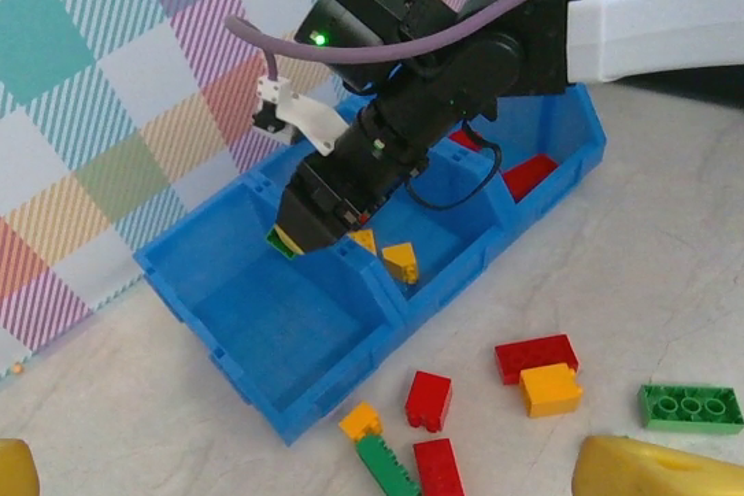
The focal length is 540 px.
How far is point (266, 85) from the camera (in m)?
0.421
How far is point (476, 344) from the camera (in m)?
0.523
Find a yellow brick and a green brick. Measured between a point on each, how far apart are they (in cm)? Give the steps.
Yellow brick: at (548, 387), depth: about 45.1 cm
Green brick: at (396, 482), depth: about 43.5 cm
Difference in the image plane: about 15.1 cm
Depth difference = 45.1 - 43.5 = 1.6 cm
Total distance = sqrt(difference in the image plane^2 + depth difference^2) = sqrt(15.1^2 + 1.6^2) = 15.2 cm
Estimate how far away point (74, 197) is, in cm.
61.0
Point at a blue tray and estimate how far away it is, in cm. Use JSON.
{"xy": [299, 330], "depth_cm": 58.3}
